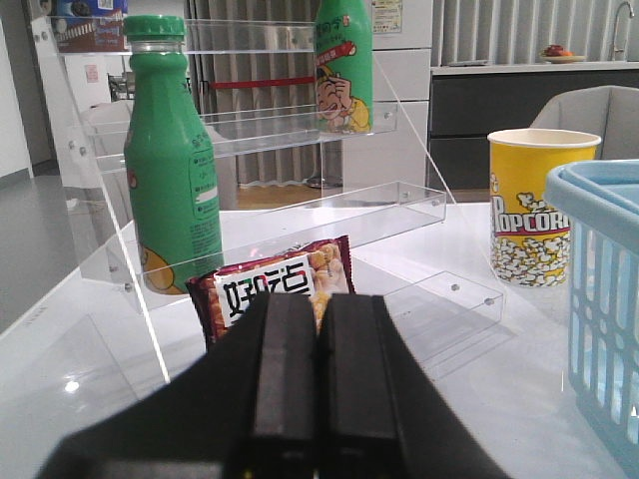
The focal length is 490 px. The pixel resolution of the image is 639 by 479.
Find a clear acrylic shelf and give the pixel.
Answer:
(301, 131)

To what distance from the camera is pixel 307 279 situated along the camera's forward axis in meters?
0.39

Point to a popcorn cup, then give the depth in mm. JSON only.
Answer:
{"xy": [534, 205], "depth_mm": 557}

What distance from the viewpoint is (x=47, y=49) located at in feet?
1.41

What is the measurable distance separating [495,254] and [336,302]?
0.56 metres

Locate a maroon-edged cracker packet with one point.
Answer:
[275,284]

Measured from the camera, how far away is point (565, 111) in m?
1.67

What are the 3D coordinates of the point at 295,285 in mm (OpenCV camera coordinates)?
(-20, 54, 383)

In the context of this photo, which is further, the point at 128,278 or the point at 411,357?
the point at 128,278

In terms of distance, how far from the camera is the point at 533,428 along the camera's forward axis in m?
0.38

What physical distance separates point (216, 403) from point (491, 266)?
0.62m

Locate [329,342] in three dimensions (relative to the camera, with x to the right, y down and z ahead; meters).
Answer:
(0.002, 0.023, 0.091)

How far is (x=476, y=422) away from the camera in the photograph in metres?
0.38

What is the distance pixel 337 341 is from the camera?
0.09 metres

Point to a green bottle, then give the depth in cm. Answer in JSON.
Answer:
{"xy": [171, 170], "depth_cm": 35.5}

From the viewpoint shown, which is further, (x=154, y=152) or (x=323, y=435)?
(x=154, y=152)

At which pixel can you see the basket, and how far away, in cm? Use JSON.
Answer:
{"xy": [604, 300], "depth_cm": 33.3}

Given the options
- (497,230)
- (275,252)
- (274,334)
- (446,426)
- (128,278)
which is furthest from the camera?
(497,230)

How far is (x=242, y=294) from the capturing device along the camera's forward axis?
35.7 cm

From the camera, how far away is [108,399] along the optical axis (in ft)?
1.39

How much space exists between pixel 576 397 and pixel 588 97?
1.54 m

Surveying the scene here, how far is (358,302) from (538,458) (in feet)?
1.04
